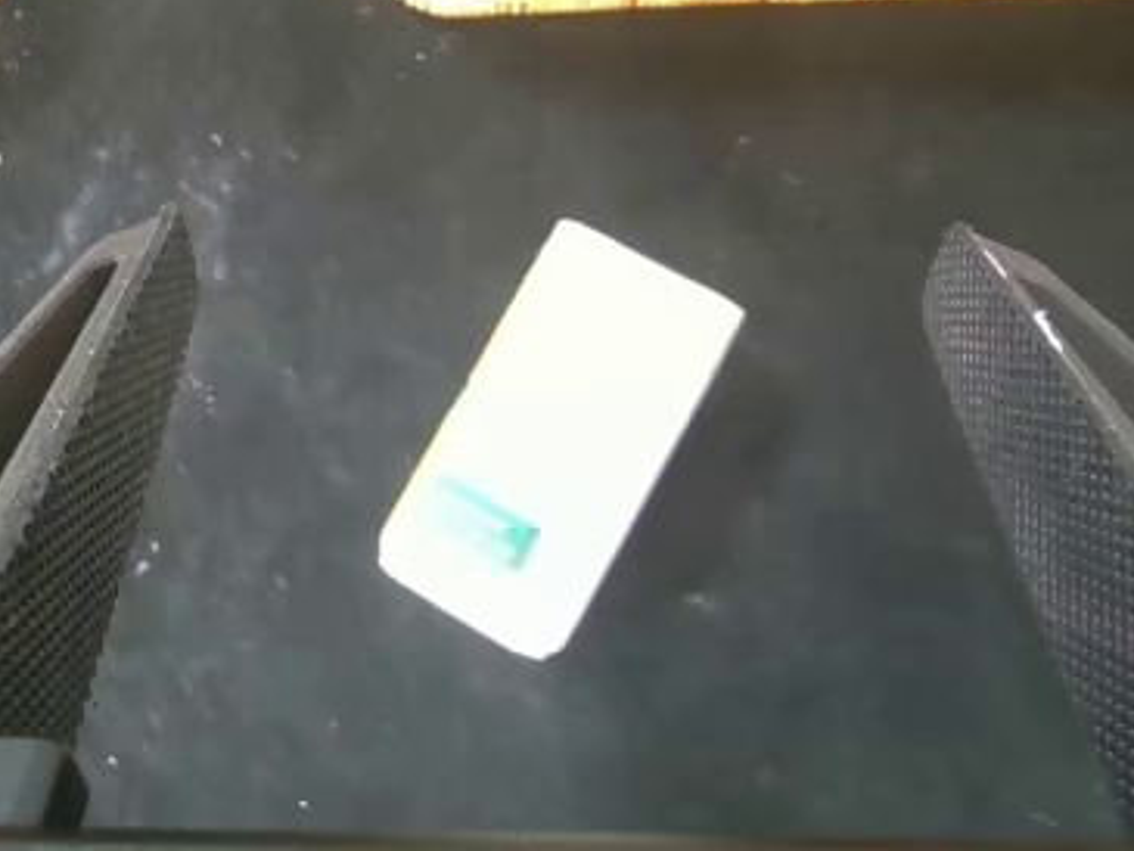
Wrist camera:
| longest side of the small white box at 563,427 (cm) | 8.0 |
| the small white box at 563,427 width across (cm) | 4.1 |
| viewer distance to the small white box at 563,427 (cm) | 20.0 |
